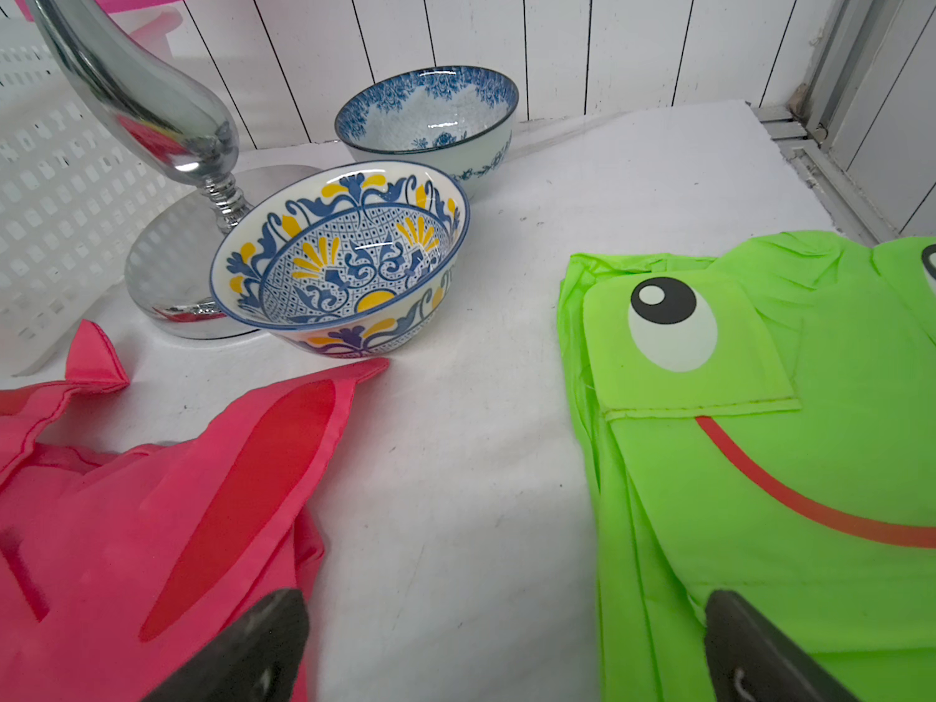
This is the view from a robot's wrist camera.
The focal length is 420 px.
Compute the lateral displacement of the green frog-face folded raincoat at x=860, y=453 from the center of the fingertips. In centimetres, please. 12.5 centimetres right
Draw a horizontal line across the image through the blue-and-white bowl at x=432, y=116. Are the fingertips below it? yes
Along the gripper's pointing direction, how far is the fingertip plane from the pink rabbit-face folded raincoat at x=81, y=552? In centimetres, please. 4.7 centimetres
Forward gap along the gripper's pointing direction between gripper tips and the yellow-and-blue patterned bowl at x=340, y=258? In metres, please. 0.185 metres
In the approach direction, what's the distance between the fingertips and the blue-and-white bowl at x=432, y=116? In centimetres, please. 28.9 centimetres
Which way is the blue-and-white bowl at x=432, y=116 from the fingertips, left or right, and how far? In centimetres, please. 5.8 centimetres left
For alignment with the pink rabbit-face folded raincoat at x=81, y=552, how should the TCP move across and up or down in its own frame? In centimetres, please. 15.8 centimetres left, then 3.5 centimetres down
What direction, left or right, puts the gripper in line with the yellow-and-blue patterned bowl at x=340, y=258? left
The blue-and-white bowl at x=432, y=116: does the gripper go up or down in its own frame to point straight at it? up
